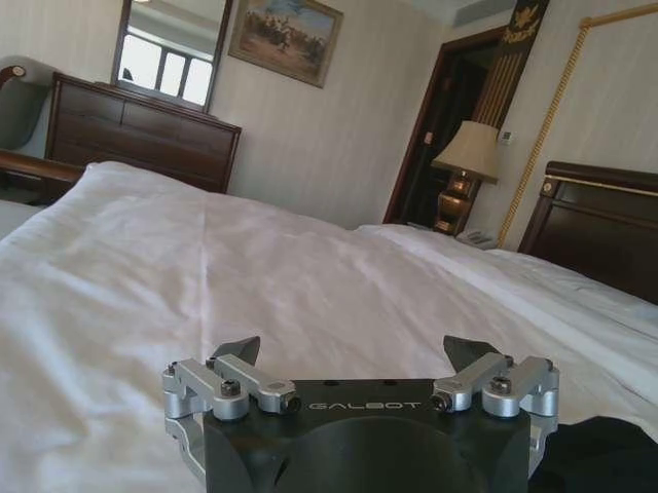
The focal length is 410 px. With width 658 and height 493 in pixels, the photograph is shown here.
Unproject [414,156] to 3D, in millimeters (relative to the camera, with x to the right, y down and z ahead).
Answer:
(758, -871, 3693)

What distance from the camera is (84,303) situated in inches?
18.24

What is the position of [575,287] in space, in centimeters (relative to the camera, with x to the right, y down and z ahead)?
(94.4, 13.5, 156.6)

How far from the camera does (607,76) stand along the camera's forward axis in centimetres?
206.6

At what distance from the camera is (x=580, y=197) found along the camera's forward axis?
6.705 feet

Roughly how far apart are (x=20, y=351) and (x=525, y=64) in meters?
3.015

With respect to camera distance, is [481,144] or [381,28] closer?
[481,144]

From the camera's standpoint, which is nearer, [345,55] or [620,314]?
[620,314]

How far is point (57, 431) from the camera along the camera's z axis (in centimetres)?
28.6

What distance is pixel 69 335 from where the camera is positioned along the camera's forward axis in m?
0.399

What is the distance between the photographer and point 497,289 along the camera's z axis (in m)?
1.116

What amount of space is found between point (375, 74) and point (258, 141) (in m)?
1.171

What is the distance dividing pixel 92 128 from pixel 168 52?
2.755 ft

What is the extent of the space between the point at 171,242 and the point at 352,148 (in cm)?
305.7

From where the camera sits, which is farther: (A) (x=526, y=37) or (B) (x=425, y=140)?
(B) (x=425, y=140)

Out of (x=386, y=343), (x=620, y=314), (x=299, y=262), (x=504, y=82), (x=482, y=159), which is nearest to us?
(x=386, y=343)

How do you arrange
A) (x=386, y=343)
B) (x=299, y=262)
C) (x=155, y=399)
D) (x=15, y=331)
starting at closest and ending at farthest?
(x=155, y=399) → (x=15, y=331) → (x=386, y=343) → (x=299, y=262)

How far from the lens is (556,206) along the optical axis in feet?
7.088

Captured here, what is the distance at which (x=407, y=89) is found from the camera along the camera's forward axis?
3.624 meters

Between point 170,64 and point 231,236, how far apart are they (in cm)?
265.0

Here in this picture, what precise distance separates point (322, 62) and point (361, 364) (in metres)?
3.259

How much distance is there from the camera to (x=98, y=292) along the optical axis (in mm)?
498

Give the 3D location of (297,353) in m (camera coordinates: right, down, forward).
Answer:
(-0.042, 0.126, 0.505)
